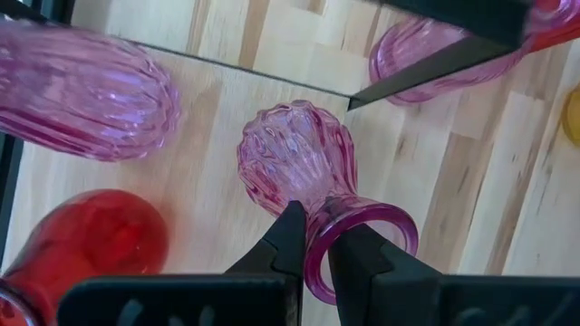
### Can you tell how far point <22, 234> is from the camera? [mm] Answer in JSON.
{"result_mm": 187}

### In this photo, does point <381, 153> lie less than 100 millimeters from the point the shot was taken from? Answer in JSON.
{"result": false}

### How far is point <16, 141> from where the picture was taken? [mm] Answer in JSON.
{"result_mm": 204}

### At what distance from the camera does point <111, 233> appear? [mm] Answer in JSON.
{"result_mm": 148}

### Is point <231, 89> nearer to the point the photo was taken from than point <277, 52>? Answer in JSON.
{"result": true}

### What's the spatial distance between point <381, 153> and point <111, 233>? [mm] Answer in JSON.
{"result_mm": 203}

